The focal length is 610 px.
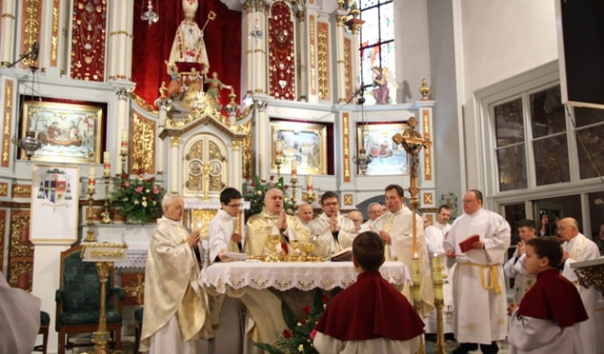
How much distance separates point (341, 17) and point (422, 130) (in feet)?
9.97

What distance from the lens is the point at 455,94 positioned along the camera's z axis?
11.9 metres

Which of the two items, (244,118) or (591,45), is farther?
(244,118)

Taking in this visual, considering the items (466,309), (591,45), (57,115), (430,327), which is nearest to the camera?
(591,45)

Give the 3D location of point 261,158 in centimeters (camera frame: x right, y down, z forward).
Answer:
(-78, -36, 1173)

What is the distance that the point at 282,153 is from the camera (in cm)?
1206

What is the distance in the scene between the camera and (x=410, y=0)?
13805mm

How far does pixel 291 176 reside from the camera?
38.0 ft

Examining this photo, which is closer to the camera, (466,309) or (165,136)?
(466,309)

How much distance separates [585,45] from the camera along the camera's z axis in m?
5.59

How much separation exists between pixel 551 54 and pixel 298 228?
5.94 metres

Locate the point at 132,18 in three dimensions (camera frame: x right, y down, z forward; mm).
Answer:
(-3189, -2969, 11367)

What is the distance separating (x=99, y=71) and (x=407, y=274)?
26.1 ft

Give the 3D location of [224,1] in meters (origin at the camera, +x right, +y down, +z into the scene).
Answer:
(-1.69, -3.85, 13.29)

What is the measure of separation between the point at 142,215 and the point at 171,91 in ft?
8.84

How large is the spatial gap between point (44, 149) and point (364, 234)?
8337 mm

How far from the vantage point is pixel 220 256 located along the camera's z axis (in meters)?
5.53

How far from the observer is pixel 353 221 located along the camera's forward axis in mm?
8453

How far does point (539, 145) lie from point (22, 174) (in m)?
8.63

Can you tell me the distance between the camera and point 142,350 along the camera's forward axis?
5777 mm

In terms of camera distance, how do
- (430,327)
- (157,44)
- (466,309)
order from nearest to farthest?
(466,309) < (430,327) < (157,44)

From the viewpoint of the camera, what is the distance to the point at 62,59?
10773 mm
